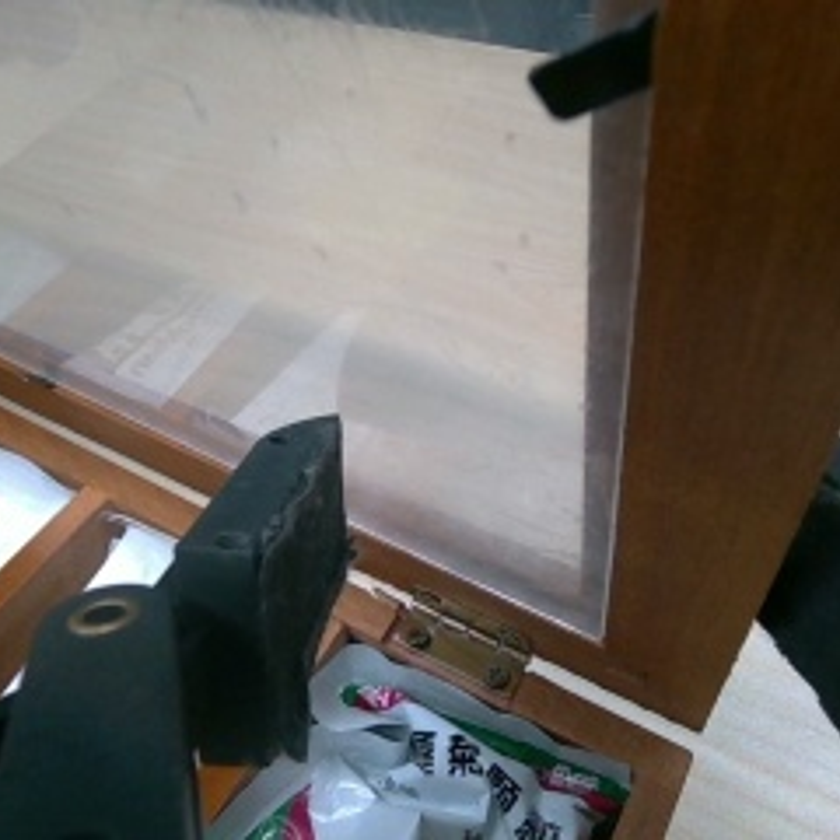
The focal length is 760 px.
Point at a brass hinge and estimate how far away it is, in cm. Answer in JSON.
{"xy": [446, 638], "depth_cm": 13.7}
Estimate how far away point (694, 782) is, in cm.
16.6
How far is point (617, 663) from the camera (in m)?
0.125
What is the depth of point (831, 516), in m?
0.078
